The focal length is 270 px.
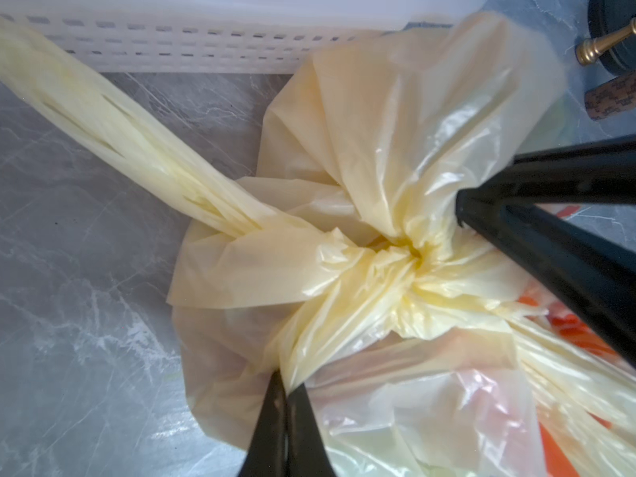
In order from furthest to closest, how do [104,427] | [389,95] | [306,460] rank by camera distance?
[104,427], [389,95], [306,460]

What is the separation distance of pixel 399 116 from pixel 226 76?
0.457ft

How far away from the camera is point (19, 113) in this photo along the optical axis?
12.4 cm

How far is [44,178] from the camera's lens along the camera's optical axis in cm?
12.8

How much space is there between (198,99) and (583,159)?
0.184 m

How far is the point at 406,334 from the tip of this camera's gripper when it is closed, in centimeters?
4.6

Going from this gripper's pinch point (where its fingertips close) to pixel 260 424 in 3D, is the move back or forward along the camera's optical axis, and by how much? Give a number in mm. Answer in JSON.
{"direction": "back", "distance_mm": 27}

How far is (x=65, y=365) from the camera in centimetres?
12.9

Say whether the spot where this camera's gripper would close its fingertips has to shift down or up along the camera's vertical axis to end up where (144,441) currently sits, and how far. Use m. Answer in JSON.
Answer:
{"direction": "down", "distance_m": 0.059}

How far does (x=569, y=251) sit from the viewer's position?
3.76 inches

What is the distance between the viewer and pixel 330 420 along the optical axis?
94mm

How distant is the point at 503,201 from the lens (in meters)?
0.092

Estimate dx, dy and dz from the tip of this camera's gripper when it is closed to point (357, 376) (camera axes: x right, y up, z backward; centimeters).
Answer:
(2.4, 0.3, -0.4)

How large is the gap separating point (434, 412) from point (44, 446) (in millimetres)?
188

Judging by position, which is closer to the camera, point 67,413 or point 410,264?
point 410,264

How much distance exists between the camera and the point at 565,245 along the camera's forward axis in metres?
0.096

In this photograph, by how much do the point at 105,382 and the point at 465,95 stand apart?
20.6 cm

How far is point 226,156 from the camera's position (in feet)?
0.563

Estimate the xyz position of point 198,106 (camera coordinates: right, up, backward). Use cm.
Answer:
(-7.8, 8.0, -16.5)

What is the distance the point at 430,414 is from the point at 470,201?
0.074 metres

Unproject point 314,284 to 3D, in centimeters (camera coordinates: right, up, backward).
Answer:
(-0.2, -1.4, -9.0)

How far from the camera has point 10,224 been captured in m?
0.121

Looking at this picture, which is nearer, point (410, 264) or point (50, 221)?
point (410, 264)

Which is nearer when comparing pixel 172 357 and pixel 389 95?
pixel 389 95

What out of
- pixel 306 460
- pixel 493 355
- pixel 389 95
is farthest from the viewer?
pixel 493 355

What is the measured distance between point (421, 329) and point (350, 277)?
0.112 feet

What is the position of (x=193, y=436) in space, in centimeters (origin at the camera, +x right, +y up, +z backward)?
(-7.6, -11.2, -15.5)
